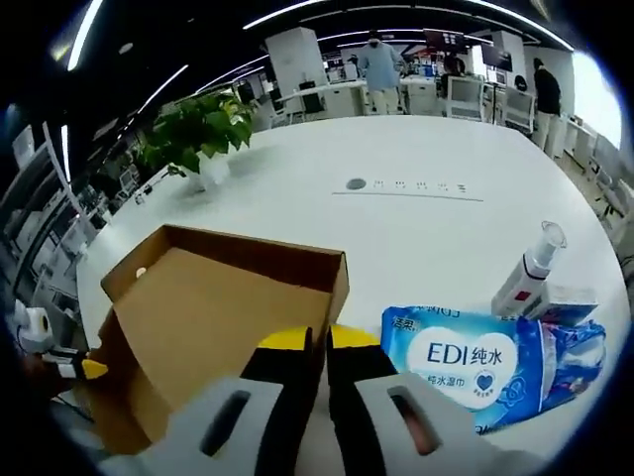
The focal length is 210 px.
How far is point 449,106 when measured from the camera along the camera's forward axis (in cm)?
162.2

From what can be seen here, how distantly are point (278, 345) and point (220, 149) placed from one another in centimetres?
56.1

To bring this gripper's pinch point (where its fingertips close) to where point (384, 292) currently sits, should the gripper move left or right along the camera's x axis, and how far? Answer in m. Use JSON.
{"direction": "right", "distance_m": 0.065}

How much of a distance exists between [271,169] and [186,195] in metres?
0.331

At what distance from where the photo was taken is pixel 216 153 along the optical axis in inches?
21.25

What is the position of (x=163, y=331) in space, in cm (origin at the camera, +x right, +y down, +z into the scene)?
(-14.9, 9.4, 14.4)

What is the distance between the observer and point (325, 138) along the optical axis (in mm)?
648

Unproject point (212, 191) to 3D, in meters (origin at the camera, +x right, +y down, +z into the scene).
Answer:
(-0.312, -0.125, 0.554)

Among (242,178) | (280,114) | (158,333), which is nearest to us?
(158,333)

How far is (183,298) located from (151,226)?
0.557m

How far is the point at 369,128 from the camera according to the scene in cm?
64.3

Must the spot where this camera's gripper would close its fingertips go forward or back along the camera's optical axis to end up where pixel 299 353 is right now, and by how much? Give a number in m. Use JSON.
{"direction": "back", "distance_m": 0.045}

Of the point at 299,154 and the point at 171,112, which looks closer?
the point at 171,112

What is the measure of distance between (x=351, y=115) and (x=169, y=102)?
499.0 cm

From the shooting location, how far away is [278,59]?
12.534ft

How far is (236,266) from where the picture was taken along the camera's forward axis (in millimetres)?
201

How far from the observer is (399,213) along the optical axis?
31.2 cm

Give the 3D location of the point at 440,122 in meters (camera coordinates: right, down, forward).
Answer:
(0.457, -0.418, 0.603)

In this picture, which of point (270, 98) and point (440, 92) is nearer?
point (440, 92)

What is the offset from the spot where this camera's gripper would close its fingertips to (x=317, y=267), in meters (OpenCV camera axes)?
(-0.012, -0.031, 0.028)

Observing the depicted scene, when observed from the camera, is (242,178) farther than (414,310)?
Yes

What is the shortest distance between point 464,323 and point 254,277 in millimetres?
198

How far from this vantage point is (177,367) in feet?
0.371

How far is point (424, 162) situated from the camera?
411 millimetres

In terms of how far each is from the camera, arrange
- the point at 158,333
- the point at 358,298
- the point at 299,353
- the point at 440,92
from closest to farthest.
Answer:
the point at 299,353
the point at 158,333
the point at 358,298
the point at 440,92

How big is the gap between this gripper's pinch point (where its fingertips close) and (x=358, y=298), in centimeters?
10.7

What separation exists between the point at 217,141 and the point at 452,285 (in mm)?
594
